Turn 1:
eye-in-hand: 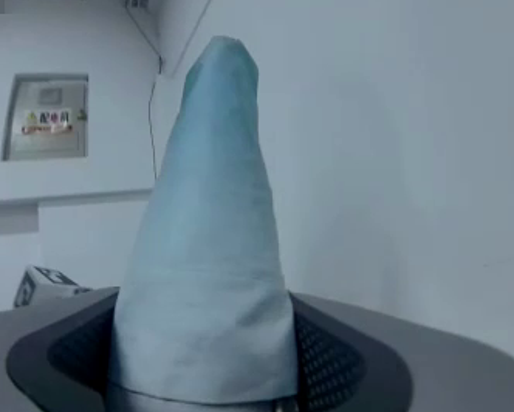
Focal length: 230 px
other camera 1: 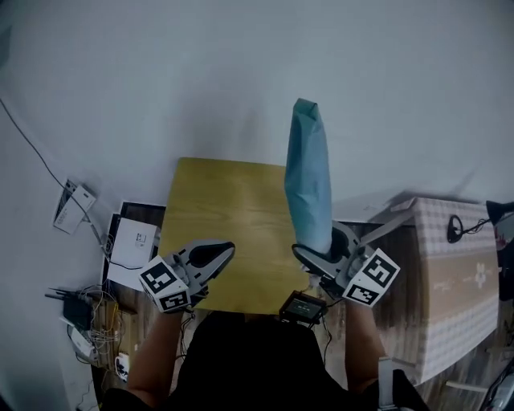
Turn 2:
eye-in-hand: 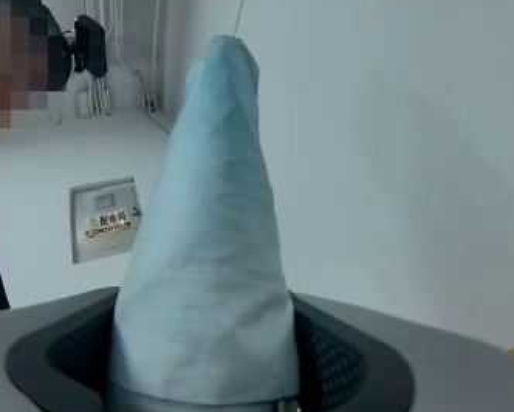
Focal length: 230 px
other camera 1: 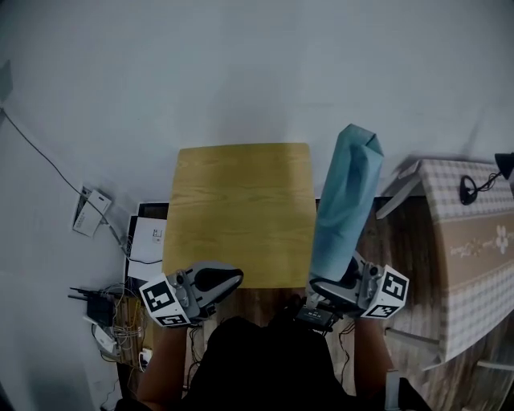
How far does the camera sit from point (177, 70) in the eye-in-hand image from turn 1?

43.5 in

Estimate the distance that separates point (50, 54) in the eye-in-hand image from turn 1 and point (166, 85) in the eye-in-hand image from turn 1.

30.8 in

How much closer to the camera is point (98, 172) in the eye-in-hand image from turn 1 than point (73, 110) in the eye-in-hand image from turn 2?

20.5 in

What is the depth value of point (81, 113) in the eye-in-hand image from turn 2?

61.1 in

